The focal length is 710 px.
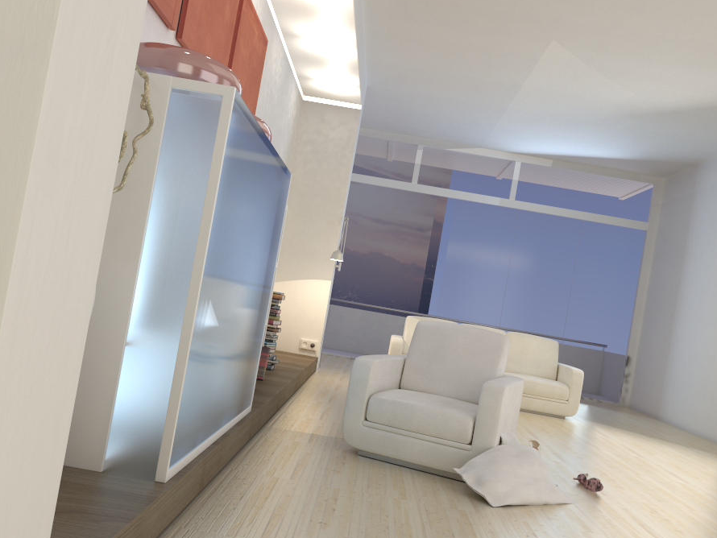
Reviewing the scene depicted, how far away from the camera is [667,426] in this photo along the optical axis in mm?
8966

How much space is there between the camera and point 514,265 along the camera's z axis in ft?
36.4

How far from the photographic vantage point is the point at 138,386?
2.47 meters

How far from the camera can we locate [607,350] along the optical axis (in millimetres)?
10981

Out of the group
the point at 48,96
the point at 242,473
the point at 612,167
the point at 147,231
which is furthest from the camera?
the point at 612,167

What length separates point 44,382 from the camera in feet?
4.39

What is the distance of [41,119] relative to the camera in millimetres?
1170

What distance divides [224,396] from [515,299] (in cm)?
837

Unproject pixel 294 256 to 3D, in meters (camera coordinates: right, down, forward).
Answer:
(-0.77, -0.15, 8.57)

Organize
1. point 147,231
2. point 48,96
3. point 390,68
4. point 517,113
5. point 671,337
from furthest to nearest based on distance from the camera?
1. point 671,337
2. point 517,113
3. point 390,68
4. point 147,231
5. point 48,96

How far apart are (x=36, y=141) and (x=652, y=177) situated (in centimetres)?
1120

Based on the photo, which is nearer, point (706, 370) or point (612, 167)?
point (706, 370)

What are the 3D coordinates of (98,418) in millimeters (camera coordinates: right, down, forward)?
(-896, 516, 2464)

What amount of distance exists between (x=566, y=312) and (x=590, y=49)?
17.2ft

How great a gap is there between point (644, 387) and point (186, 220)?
370 inches

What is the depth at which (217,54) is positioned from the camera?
4.54 metres

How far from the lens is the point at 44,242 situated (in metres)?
1.25

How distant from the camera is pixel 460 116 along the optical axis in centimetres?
963

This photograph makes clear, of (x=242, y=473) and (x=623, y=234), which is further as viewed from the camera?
(x=623, y=234)

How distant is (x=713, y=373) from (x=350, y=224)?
960 cm

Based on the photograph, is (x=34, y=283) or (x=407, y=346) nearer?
(x=34, y=283)

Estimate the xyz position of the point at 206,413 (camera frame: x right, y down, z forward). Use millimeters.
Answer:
(-626, 596, 2940)

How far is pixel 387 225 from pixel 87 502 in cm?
1536
